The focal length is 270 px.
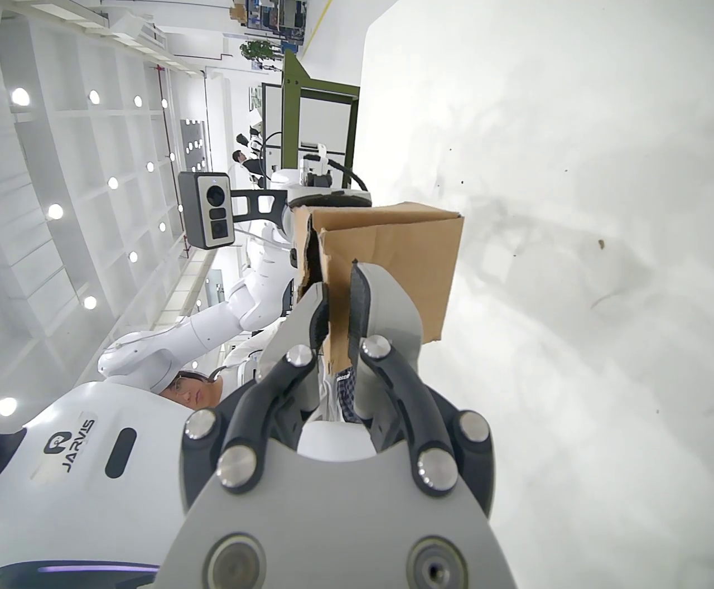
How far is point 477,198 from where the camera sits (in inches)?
11.10

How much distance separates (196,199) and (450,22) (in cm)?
34.3

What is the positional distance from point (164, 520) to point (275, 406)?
1.412 feet

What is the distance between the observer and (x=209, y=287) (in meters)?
4.92

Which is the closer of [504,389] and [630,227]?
[630,227]

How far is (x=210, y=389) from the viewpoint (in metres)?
0.81

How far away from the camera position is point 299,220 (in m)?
0.16

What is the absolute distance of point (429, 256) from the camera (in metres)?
0.15

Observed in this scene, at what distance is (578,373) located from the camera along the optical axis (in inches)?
7.62

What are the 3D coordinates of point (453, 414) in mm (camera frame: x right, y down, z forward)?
(26, 40, 72)

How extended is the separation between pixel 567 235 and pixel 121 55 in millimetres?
5424

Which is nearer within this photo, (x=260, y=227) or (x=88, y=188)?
(x=260, y=227)

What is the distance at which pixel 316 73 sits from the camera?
115.20 inches

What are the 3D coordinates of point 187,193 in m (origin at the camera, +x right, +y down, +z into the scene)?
(-0.147, -0.066, 0.219)

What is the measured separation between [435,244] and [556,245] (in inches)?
5.02

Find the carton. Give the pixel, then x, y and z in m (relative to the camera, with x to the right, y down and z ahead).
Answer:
(390, 257), at (0.016, -0.008, 0.141)

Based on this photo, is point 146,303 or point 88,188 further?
point 146,303

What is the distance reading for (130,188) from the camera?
3.74 m
